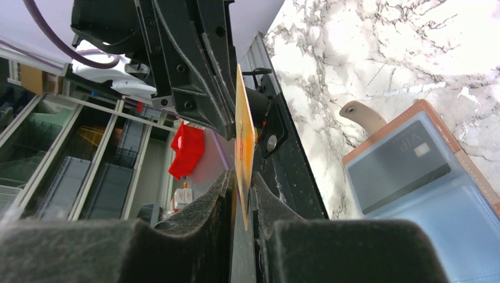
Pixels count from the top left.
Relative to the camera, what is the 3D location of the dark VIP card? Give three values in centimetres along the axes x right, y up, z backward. (13.3, -1.9, -21.9)
